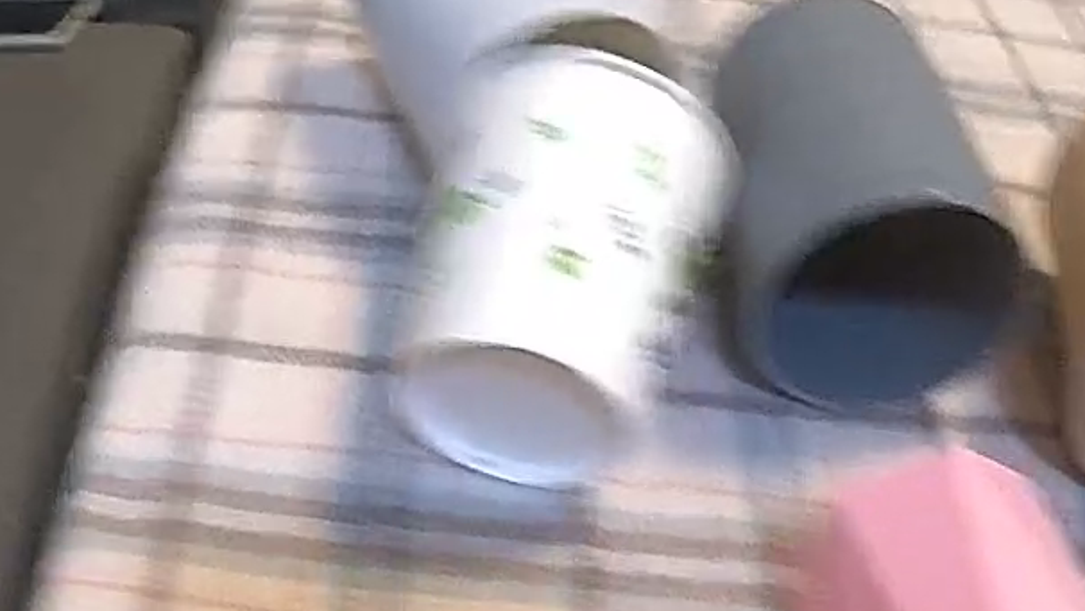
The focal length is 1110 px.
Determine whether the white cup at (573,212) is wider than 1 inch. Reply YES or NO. YES.
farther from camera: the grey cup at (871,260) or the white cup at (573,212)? The grey cup.
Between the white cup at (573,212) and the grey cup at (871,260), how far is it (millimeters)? 110 millimeters.
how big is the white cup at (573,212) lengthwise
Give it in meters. 0.098 meters.
